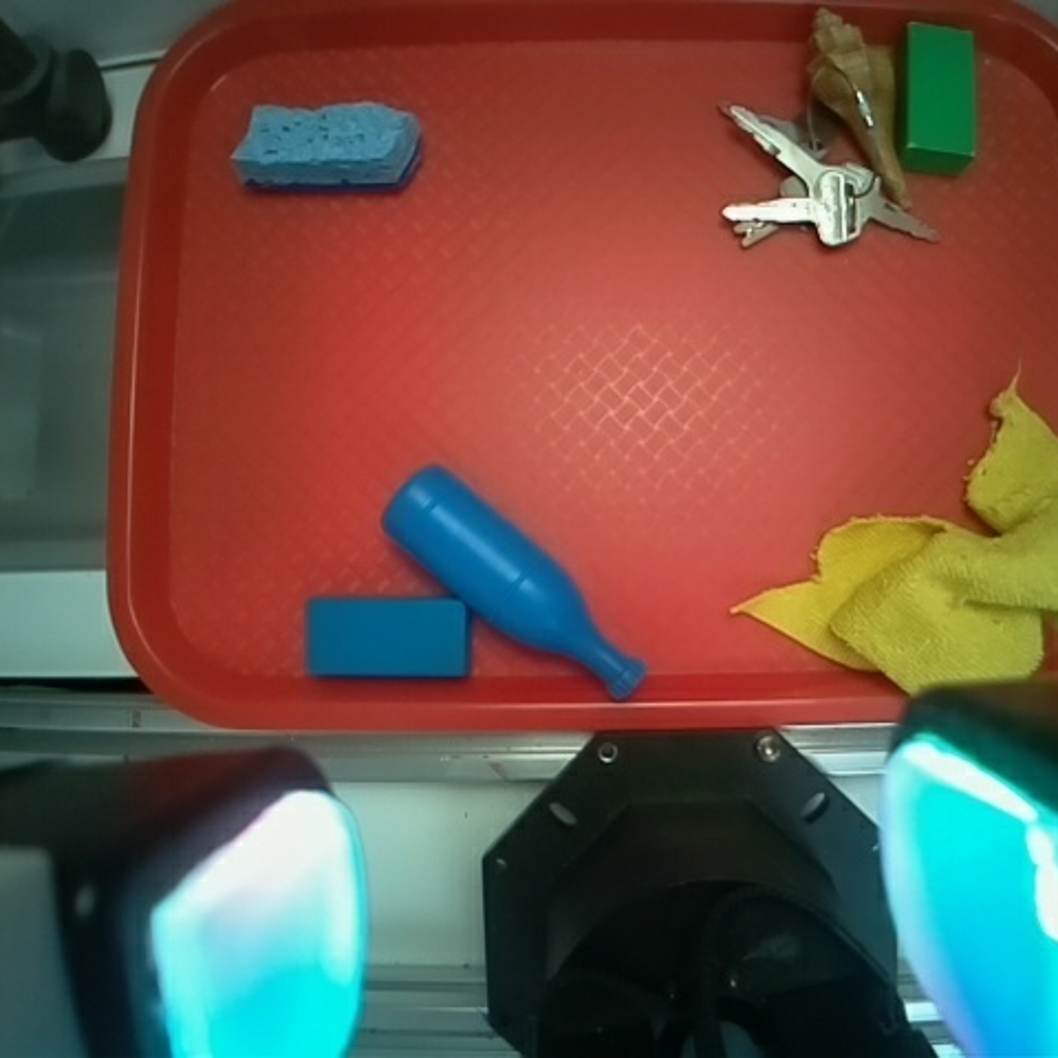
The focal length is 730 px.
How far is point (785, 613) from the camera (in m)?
0.283
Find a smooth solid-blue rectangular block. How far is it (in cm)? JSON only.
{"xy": [386, 640], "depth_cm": 26.9}
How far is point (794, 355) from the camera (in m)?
0.291
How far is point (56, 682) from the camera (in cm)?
28.6
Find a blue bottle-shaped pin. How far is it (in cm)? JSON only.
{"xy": [510, 583], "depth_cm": 25.8}
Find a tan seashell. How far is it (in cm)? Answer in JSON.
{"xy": [851, 87], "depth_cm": 27.8}
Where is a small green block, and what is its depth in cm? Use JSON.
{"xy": [940, 95], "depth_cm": 28.5}
